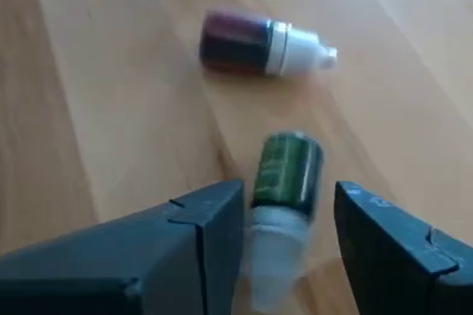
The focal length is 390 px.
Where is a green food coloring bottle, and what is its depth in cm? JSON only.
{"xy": [287, 179], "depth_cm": 10.9}
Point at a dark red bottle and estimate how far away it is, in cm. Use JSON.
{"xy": [248, 42], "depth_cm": 13.3}
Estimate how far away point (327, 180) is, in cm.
12.9
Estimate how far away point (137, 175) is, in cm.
12.1
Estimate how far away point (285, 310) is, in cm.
10.8
